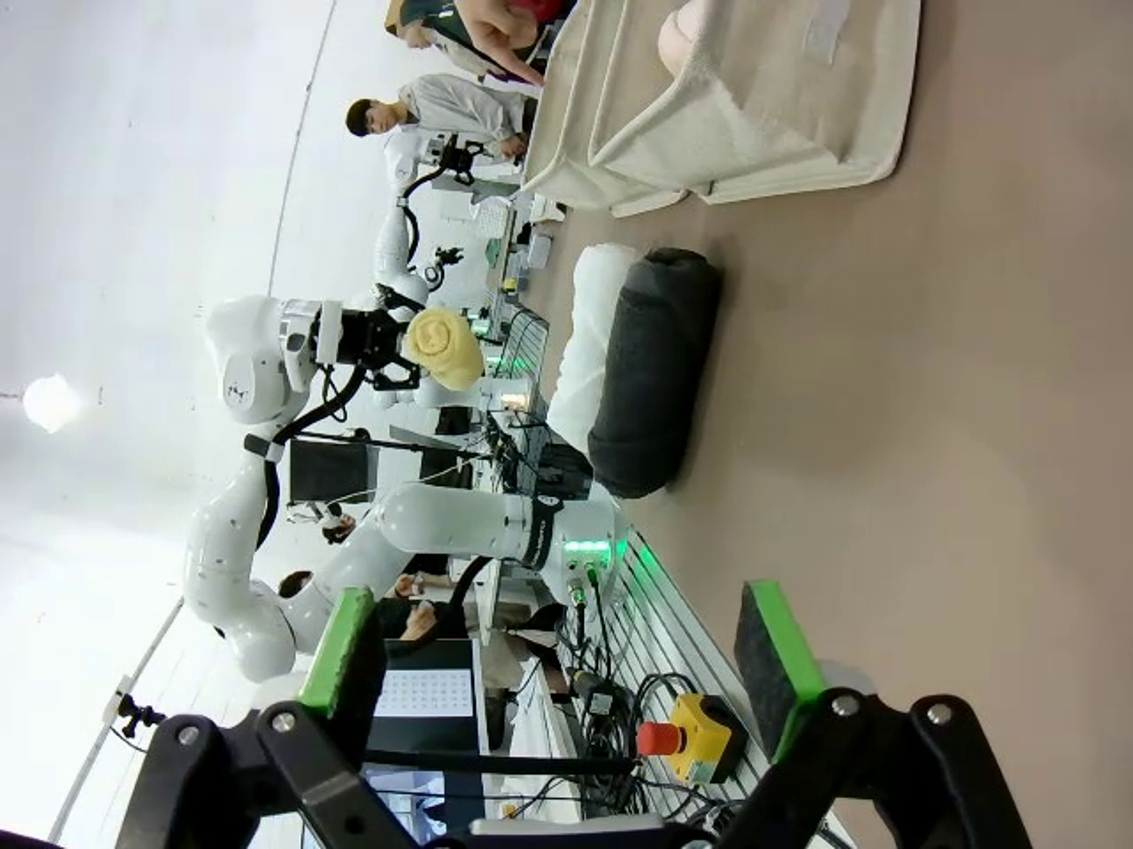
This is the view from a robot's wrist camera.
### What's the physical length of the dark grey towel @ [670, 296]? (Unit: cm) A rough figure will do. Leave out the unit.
21

